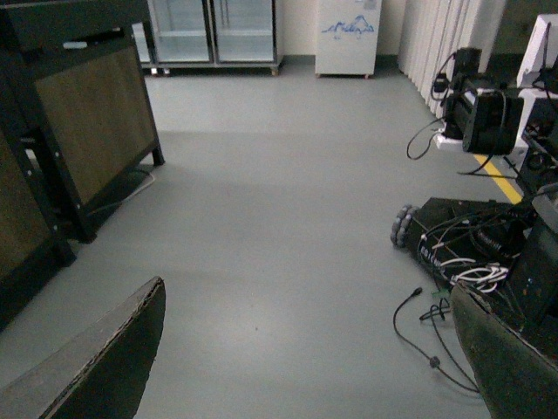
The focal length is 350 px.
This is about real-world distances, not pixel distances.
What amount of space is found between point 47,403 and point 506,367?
93 millimetres

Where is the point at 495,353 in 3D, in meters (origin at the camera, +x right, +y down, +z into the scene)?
(0.051, 0.033, 0.081)

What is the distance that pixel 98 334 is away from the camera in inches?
2.89

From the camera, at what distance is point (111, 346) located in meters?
0.07

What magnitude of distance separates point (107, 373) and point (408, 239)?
1.08m

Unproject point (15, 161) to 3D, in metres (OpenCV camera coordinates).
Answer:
(-0.753, -0.150, 0.980)

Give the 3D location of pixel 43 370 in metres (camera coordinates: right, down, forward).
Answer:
(-0.044, 0.029, 0.064)

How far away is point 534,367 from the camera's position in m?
0.07

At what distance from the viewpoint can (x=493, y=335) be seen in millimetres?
81

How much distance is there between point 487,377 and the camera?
8.4cm

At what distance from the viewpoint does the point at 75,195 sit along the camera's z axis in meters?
1.19

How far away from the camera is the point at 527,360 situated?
0.07m

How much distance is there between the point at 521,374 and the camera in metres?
0.07

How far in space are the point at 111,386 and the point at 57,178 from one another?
1.27m

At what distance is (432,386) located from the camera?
0.77 m
